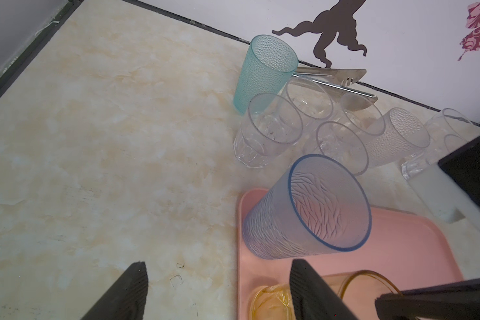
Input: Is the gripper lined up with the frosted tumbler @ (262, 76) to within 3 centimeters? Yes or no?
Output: No.
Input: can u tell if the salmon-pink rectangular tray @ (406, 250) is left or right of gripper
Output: right
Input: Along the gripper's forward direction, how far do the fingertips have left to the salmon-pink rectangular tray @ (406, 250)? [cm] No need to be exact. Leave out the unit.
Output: 19
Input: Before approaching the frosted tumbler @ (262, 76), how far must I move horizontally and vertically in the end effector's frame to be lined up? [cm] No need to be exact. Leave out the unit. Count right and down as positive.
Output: [7, -3]
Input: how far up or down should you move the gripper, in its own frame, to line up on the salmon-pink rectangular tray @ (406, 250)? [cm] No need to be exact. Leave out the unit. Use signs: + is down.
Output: 21
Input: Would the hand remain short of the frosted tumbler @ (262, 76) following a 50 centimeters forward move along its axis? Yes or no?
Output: No.
